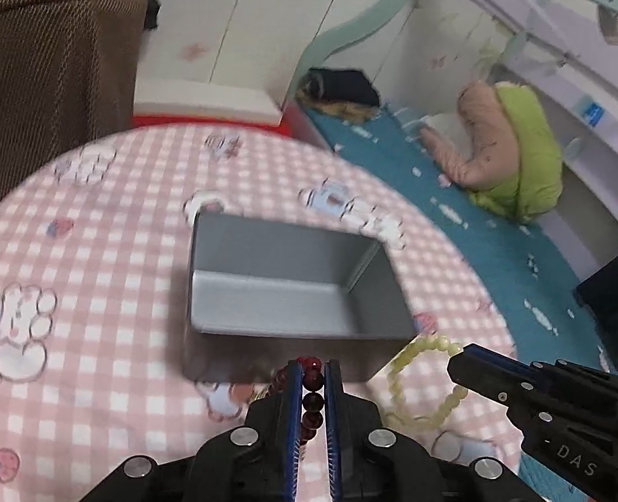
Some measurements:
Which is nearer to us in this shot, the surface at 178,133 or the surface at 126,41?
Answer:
the surface at 178,133
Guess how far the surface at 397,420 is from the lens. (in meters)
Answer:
0.235 m
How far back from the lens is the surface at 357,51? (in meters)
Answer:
1.506 m
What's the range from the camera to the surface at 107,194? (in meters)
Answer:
0.299 m
